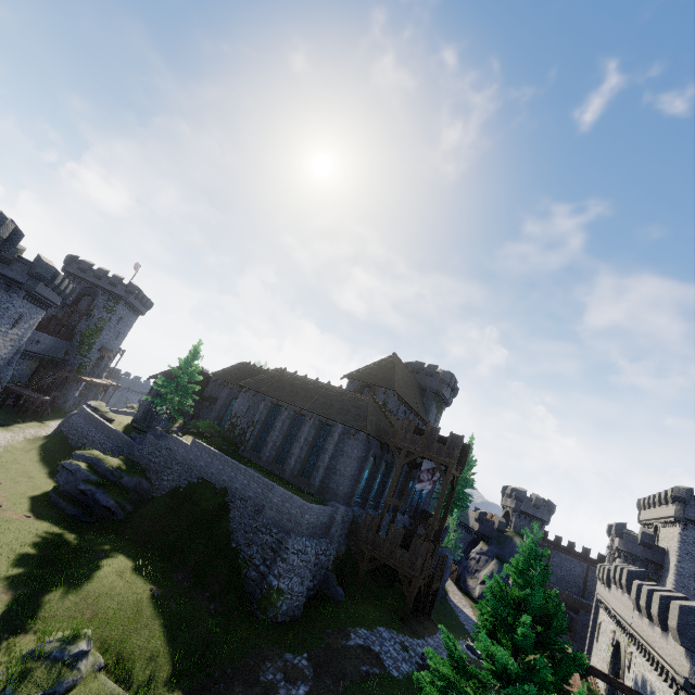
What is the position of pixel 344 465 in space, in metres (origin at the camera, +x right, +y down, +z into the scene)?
(-0.22, 9.45, 27.88)

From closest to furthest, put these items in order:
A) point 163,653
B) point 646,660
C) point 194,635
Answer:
point 163,653
point 194,635
point 646,660

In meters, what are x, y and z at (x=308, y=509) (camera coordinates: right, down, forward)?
(-2.51, 10.58, 22.64)

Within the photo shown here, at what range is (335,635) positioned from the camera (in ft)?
63.3

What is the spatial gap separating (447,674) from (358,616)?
1468 cm

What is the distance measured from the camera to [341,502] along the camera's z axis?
90.5 feet

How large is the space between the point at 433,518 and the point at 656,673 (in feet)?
51.2

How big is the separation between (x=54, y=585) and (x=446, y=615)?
125 ft

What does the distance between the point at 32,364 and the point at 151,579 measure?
144ft

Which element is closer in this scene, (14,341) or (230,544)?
(230,544)

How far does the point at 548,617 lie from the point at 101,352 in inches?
2706

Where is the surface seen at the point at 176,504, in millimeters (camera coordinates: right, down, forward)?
(-13143, 12058, 26703)

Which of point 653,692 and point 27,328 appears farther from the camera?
point 27,328

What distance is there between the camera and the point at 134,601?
18047 millimetres

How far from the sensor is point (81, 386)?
53.2 meters

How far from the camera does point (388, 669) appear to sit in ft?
56.9

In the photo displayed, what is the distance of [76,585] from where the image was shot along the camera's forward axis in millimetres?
17844

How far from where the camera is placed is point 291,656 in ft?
56.9

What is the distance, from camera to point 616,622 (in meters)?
32.6

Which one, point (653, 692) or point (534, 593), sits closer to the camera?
point (534, 593)

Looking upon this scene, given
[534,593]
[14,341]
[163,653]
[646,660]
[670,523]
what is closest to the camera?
[534,593]

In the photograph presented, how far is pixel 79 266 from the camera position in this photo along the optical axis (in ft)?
189

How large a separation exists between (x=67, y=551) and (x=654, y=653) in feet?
119
